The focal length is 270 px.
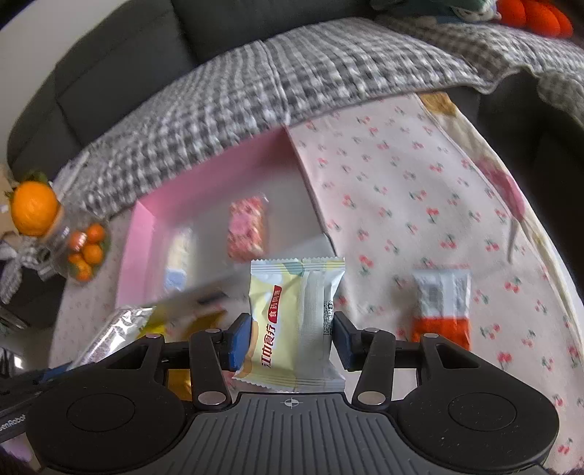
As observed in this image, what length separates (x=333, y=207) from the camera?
283 mm

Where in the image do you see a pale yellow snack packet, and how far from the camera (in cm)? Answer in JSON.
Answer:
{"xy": [296, 322], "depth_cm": 12.8}

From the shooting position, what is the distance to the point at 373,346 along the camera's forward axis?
0.08 m

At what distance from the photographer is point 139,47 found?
58.6cm

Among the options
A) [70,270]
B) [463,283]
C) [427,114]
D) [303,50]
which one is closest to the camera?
[463,283]

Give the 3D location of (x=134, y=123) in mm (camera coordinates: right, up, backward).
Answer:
(-420, 342, -578)

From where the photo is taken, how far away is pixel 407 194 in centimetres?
25.9

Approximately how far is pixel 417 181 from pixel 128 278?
354 millimetres

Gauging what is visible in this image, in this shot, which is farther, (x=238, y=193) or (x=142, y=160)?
(x=142, y=160)

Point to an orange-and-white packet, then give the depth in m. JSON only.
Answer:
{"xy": [442, 307], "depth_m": 0.179}

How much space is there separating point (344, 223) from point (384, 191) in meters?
0.06

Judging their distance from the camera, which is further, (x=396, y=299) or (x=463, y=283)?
(x=396, y=299)

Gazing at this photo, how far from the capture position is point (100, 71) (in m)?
0.60

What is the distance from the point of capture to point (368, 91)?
1.083 ft

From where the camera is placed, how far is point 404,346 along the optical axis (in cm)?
8.5

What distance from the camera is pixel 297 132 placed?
0.36 m

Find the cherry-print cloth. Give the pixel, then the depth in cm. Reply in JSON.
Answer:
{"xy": [402, 175], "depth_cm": 27.2}

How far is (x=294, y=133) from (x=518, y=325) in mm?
356

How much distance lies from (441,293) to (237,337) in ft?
0.52

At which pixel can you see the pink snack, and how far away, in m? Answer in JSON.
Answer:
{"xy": [246, 228], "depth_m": 0.268}

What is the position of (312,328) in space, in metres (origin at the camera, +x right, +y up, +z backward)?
(0.009, -0.036, -0.125)

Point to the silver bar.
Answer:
(110, 336)
